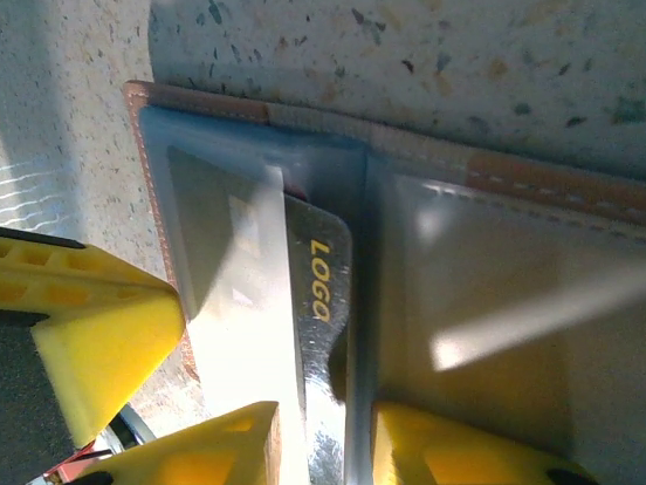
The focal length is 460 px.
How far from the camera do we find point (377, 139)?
0.075m

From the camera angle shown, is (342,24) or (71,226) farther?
(71,226)

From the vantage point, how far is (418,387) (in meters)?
0.084

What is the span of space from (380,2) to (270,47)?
0.027 metres

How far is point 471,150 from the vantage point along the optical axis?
64 millimetres

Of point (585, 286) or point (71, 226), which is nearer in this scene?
point (585, 286)

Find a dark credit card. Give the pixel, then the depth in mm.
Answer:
(321,284), 79 mm

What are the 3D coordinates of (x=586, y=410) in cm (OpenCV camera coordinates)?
(3.8, 2.4, 6.5)

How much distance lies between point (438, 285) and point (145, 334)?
8.0cm

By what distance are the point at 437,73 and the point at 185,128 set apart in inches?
2.14

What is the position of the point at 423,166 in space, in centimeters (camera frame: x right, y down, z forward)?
(1.5, -1.1, 6.9)

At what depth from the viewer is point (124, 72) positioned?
13.3cm

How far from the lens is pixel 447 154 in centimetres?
6.6

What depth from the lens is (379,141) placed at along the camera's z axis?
7.5 cm

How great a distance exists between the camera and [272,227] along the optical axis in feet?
0.271

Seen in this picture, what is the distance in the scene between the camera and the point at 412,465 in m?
0.064

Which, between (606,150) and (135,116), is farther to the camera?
(135,116)
